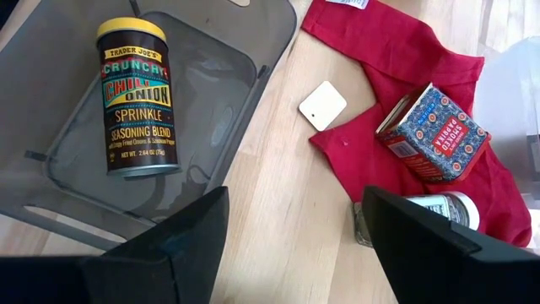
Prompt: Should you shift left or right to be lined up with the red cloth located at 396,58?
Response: Right.

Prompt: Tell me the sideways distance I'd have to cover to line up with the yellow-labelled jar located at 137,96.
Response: 0.101 m to the left.

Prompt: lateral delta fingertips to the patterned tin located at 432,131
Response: 0.143 m to the right.

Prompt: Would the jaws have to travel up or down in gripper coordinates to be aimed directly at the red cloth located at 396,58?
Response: Up.

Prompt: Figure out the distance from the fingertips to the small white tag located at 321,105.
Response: 0.193 m.

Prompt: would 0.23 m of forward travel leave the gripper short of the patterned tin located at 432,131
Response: No.

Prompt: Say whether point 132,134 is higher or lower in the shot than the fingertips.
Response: Higher.

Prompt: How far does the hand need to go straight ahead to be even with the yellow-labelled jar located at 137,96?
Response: 0.092 m.

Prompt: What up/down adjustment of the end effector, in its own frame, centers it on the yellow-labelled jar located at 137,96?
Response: 0.026 m up.

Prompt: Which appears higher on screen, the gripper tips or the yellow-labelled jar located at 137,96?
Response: The yellow-labelled jar located at 137,96.

